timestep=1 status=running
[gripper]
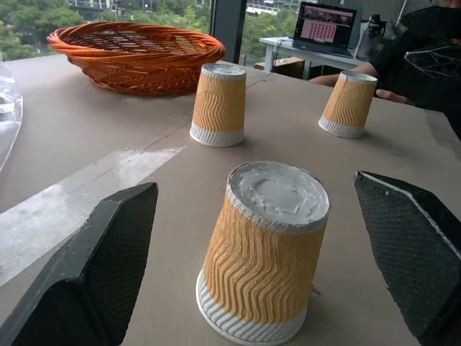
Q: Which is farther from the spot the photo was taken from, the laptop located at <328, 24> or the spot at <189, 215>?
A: the laptop located at <328, 24>
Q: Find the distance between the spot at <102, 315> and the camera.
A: 0.063 metres
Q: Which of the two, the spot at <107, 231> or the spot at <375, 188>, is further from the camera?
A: the spot at <375, 188>
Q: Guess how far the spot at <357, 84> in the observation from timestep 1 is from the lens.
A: 0.377 metres
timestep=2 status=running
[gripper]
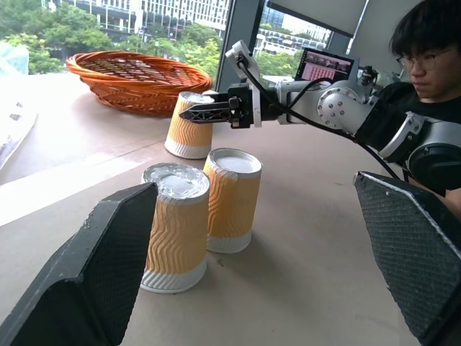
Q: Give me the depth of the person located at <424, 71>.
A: 0.776 metres
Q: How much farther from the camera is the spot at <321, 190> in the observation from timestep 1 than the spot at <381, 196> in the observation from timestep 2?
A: 0.064 metres
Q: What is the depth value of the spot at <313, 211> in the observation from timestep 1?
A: 0.135 metres
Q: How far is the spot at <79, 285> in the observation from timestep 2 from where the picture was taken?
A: 0.056 metres
